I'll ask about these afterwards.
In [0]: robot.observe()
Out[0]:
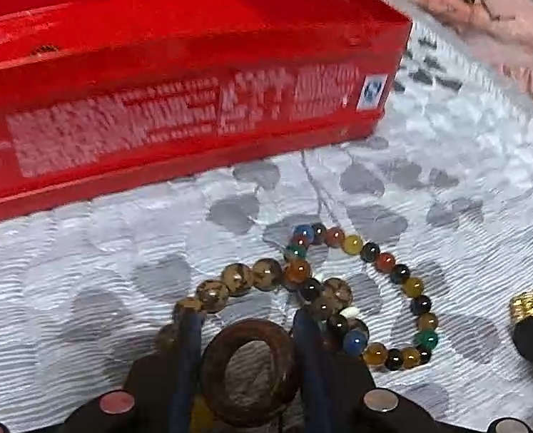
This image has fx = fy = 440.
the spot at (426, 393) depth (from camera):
13.8 centimetres.
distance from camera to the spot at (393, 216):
19.5 centimetres.
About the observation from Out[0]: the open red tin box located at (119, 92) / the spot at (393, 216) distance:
12.9 centimetres.
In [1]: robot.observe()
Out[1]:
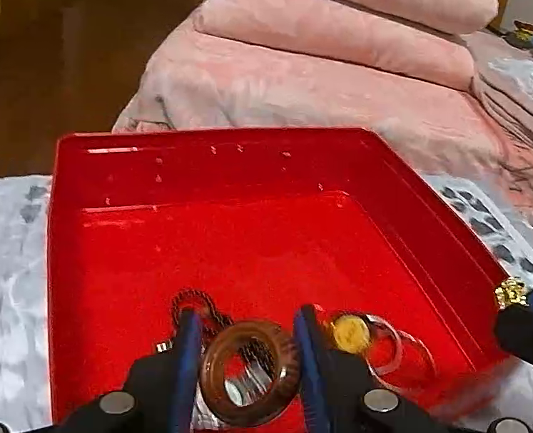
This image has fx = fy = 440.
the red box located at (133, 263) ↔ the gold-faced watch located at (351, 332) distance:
14.8 centimetres.
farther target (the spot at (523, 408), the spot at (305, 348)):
The spot at (523, 408).
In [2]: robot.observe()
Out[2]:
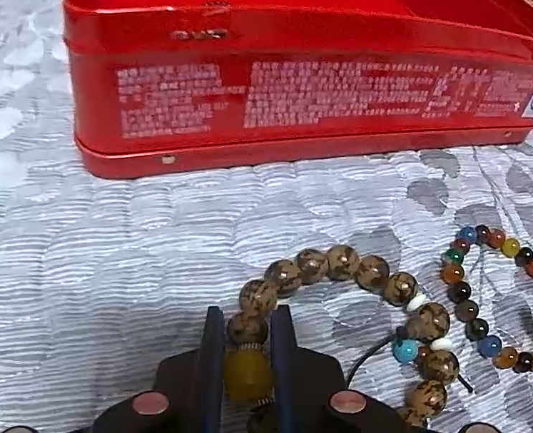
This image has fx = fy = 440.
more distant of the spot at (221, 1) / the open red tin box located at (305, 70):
The spot at (221, 1).
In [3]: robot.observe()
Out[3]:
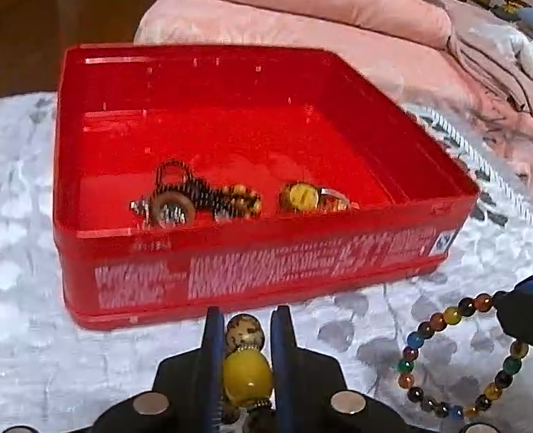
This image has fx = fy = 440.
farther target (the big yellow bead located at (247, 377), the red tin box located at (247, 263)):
The red tin box.
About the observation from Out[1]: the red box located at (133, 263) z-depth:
28.4 centimetres.
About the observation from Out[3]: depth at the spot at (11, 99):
34.6 centimetres.
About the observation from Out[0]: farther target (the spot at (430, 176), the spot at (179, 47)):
The spot at (430, 176).
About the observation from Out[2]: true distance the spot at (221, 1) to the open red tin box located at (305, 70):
16.9 centimetres.
